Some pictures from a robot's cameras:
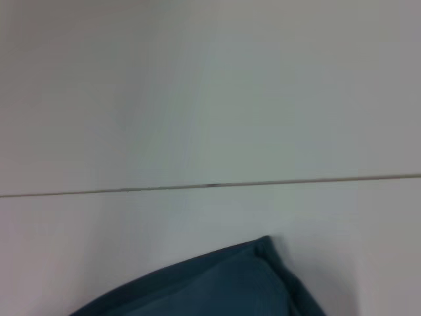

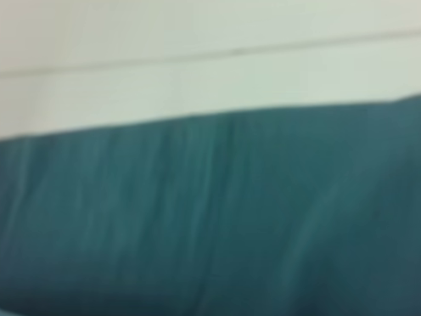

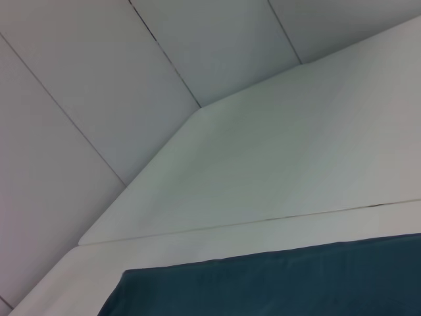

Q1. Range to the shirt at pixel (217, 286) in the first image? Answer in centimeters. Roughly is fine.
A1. 36cm.

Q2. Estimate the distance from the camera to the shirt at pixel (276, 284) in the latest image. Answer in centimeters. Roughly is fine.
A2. 42cm.

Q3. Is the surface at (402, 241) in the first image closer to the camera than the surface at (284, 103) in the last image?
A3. Yes.

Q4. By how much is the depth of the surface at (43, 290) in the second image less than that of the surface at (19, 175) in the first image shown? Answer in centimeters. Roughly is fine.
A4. 13cm.

